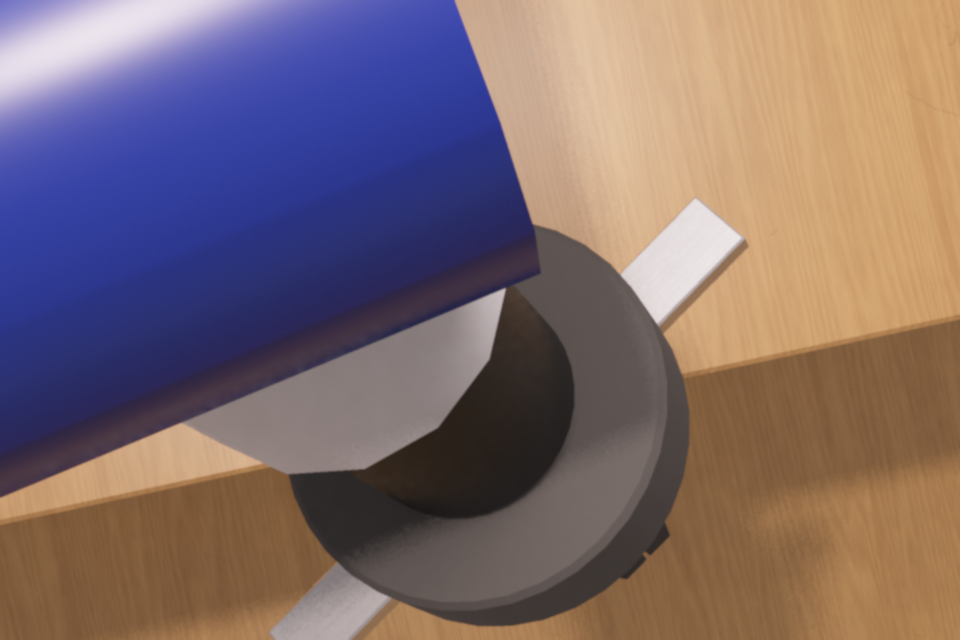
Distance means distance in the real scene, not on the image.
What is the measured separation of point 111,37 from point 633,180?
0.488 metres

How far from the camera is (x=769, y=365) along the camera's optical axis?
4.605 feet

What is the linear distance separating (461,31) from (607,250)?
18.75 inches

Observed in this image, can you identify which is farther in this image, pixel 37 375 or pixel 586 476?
pixel 586 476

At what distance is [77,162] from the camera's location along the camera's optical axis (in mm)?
164

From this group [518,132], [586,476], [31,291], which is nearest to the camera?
[31,291]

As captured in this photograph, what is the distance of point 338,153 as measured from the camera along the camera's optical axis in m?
0.168

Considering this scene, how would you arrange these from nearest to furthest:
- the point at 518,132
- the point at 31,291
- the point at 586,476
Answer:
the point at 31,291 < the point at 586,476 < the point at 518,132

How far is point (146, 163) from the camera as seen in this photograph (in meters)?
0.165

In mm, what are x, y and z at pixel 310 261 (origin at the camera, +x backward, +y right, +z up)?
(-176, -18, 6)

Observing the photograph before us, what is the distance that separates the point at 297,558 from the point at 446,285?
1.229 metres

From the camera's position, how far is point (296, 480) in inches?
13.02

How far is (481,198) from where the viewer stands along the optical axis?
0.177m

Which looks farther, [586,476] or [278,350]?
[586,476]

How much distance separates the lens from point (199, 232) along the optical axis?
0.169m

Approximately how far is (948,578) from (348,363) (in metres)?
1.269

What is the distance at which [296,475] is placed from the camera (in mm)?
331

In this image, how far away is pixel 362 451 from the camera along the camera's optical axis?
0.246 meters

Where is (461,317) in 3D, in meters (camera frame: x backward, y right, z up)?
(-0.238, -0.003, 0.000)

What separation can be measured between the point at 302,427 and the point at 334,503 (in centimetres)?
9.9

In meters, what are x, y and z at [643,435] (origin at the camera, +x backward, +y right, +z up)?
(-0.311, 0.031, -0.022)

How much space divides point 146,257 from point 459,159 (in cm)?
3.4
